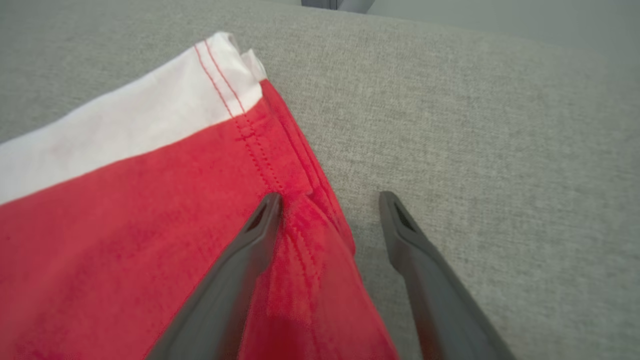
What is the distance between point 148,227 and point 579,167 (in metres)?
0.191

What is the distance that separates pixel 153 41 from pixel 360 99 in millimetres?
133

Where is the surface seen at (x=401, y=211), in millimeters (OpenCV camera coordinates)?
(30, 12, 91)

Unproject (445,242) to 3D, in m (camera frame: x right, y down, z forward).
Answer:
(0.050, 0.025, 0.097)

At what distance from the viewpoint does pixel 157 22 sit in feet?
0.511

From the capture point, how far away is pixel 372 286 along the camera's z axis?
0.093 m

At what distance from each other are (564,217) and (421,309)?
0.281ft

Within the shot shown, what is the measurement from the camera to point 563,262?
0.311 feet

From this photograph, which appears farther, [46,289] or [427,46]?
[427,46]

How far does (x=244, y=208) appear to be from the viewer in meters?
0.103

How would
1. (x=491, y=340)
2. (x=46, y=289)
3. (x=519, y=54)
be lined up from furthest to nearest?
(x=519, y=54) > (x=46, y=289) > (x=491, y=340)

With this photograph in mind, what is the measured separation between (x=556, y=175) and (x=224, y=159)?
0.147 meters

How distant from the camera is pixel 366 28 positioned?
0.147m

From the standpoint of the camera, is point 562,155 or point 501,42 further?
point 501,42

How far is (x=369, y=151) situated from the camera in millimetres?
115

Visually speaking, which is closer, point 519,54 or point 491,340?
point 491,340

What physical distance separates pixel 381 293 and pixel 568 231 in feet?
0.274

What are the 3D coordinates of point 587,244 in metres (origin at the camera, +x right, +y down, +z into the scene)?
(0.111, 0.027, 0.097)

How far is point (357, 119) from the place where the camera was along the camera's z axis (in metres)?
0.123

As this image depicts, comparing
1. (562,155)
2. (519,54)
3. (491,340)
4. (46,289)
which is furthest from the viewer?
(519,54)

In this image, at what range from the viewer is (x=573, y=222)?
10.0 cm

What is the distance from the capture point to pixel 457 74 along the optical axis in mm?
131

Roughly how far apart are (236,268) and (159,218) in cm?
5.5
